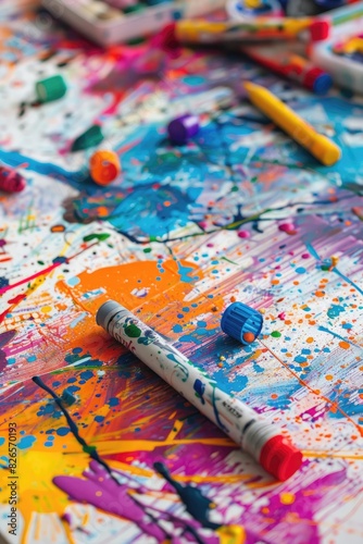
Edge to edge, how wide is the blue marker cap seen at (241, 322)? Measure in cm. 1.7 cm
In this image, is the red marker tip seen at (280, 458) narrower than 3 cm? Yes
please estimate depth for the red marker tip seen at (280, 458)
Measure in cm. 50.5 cm
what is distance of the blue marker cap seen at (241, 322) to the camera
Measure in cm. 56.3 cm
